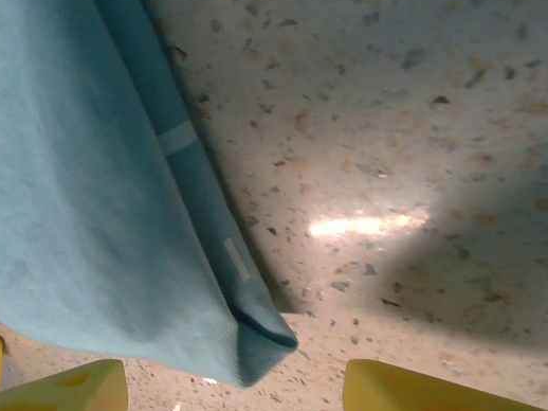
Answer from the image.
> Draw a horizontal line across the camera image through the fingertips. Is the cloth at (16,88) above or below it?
above
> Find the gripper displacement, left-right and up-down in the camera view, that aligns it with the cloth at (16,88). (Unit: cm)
6.1 cm left, 5.6 cm up
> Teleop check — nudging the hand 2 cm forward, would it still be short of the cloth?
yes
